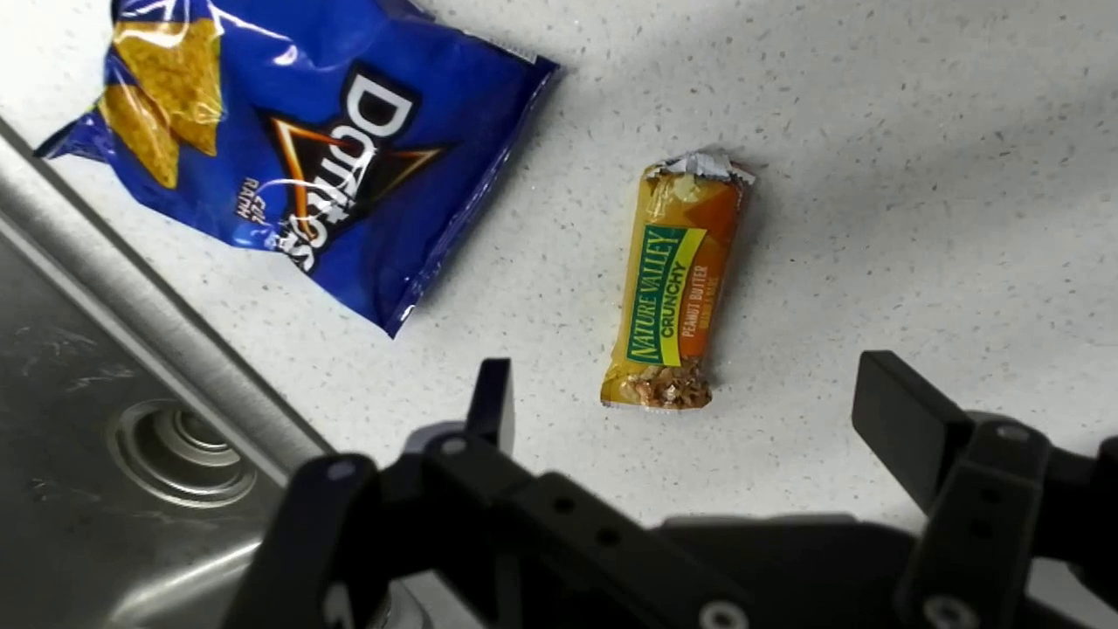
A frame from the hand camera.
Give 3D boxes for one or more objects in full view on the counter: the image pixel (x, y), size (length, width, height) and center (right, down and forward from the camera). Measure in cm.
granola bar: [689, 205]; [12.3, 4.9, 2.7]; [4.9, -1.1, 28.2] cm

